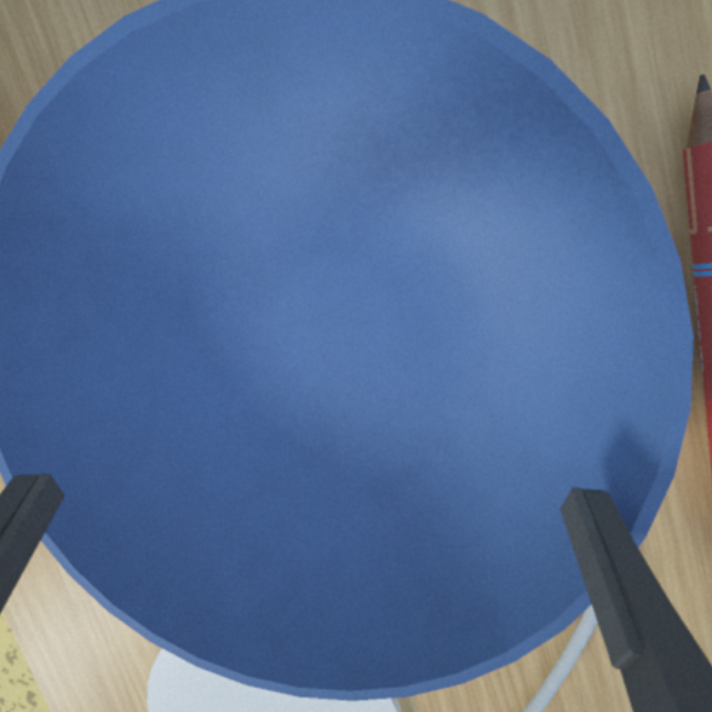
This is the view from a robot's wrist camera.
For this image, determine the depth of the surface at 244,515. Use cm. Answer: roughly 14.5 cm
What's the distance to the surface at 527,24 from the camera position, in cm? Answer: roughly 11.2 cm
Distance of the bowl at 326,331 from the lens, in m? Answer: roughly 0.134 m
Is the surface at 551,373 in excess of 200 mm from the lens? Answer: no
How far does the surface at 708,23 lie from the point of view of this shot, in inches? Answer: roughly 4.2 in
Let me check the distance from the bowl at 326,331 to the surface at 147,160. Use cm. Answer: roughly 6.2 cm
